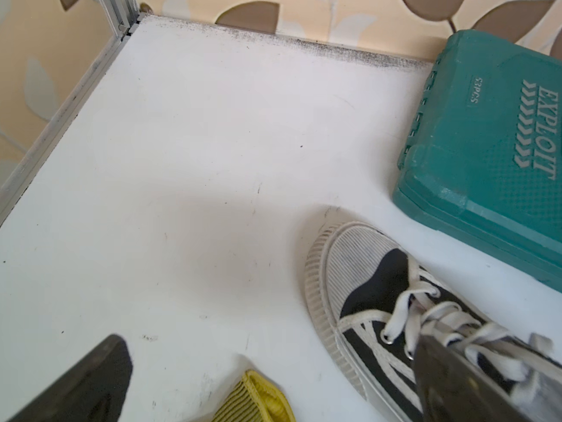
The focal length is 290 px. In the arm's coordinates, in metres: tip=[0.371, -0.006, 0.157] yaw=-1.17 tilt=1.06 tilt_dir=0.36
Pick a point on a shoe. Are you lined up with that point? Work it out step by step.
Shoe: pixel (377, 301)
Going straight down, the gripper lands at: (256, 372)
Error right in the picture ≈ 0.084 m
Error up in the picture ≈ 0.039 m
Picture right, in the arm's axes = (cos(yaw), sin(yaw)) = (cos(-1.17), sin(-1.17)) = (0.390, -0.921)
Picture up, in the arm's axes = (-sin(yaw), cos(yaw)) = (0.921, 0.390)
Move = error right · picture right + error up · picture up = 0.084 · (0.390, -0.921) + 0.039 · (0.921, 0.390) = (0.069, -0.062) m
Target = tip + move = (0.371, -0.006) + (0.069, -0.062) = (0.440, -0.068) m
Distance to move = √(0.069² + (-0.062)²) = 0.093 m
Lined up (within 0.02 m)? 0.093 ≥ 0.02, so no
